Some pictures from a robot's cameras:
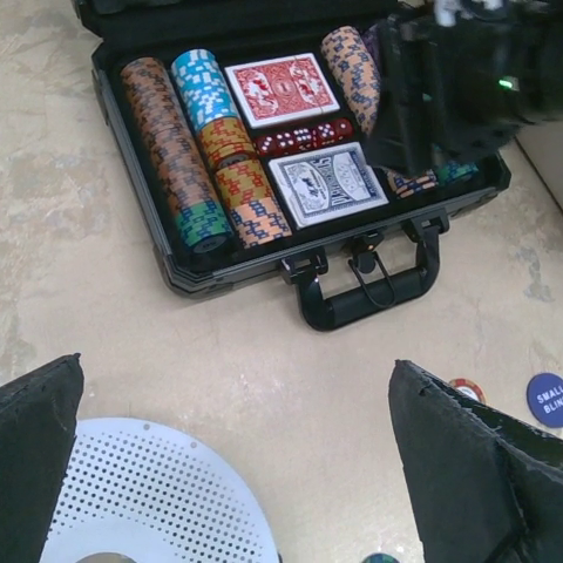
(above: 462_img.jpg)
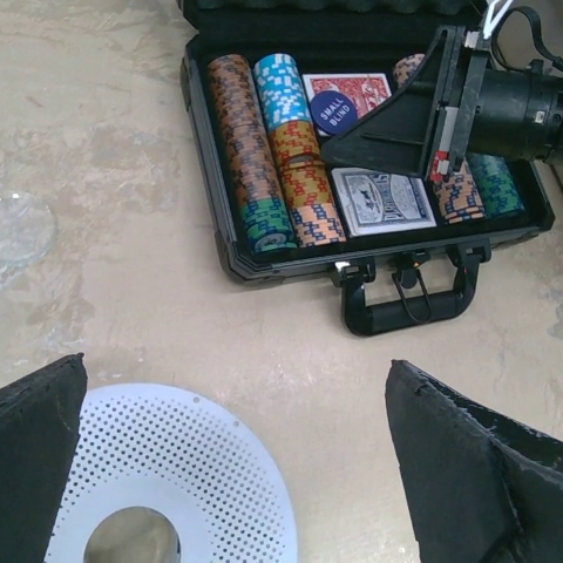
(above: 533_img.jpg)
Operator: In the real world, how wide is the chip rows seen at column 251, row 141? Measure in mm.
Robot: Around 34 millimeters across.
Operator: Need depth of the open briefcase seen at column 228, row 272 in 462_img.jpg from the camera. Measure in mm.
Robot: I'd estimate 357 millimeters.
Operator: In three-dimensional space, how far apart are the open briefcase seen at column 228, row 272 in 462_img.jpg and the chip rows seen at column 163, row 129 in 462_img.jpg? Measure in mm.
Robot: Straight line: 128 millimeters.
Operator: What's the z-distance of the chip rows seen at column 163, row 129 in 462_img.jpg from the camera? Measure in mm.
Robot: Roughly 391 millimeters.
